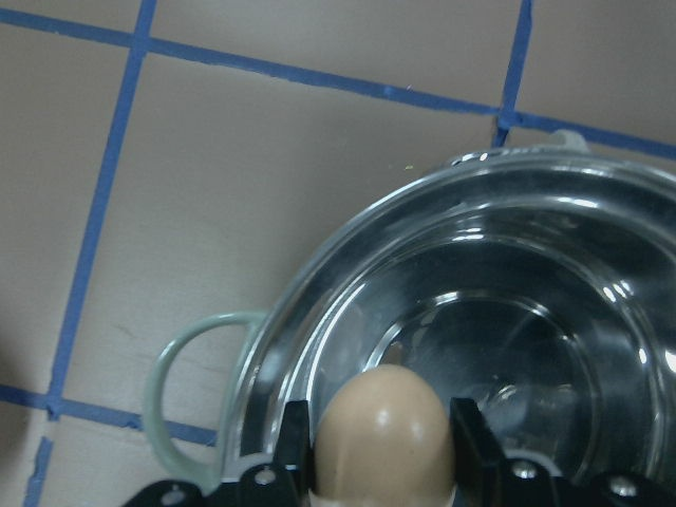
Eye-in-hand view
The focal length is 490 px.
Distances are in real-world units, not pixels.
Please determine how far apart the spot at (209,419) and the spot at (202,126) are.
approximately 186 mm

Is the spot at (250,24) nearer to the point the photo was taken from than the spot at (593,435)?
nope

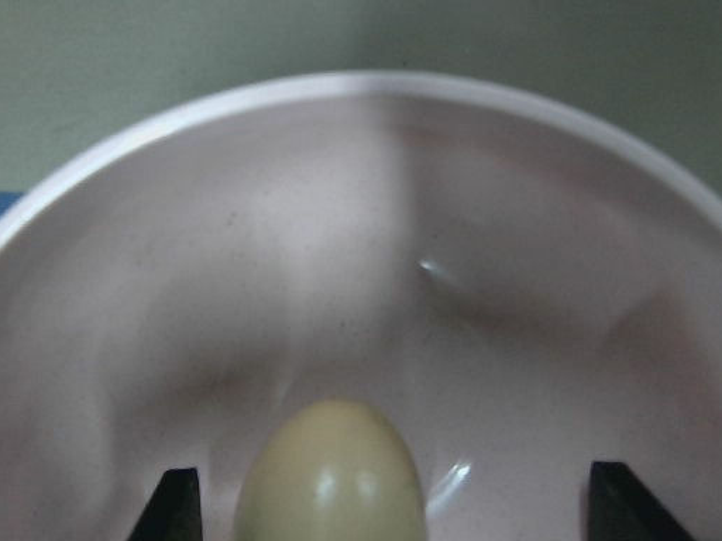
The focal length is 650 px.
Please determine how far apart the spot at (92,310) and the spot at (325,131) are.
approximately 59 mm

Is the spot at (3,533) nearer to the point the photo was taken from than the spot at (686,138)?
yep

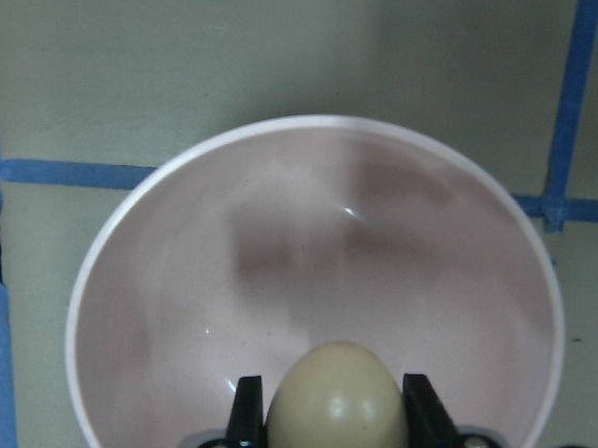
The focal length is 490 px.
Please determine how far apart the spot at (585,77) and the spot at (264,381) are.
approximately 191 mm

